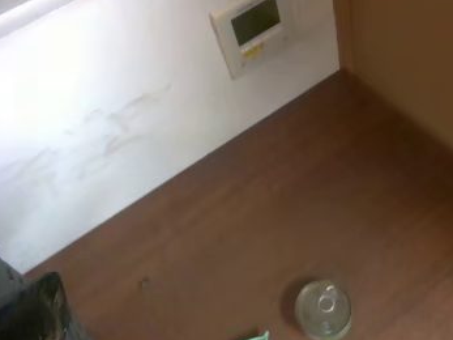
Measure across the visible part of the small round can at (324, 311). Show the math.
Physical size ≈ 7.3 cm
Edges: (295, 311), (350, 311)
Size in the image = 350 - 295 = 55 px
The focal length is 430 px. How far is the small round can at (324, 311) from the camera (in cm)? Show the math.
Depth = focal length × physical size / size in the image = 430 × 7.3 / 55 = 57.1 cm
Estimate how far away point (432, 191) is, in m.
0.67
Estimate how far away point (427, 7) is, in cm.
56.8
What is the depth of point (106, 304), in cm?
64.6
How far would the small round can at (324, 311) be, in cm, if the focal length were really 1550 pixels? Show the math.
Depth = focal length × physical size / size in the image = 1550 × 7.3 / 55 = 205.7 cm
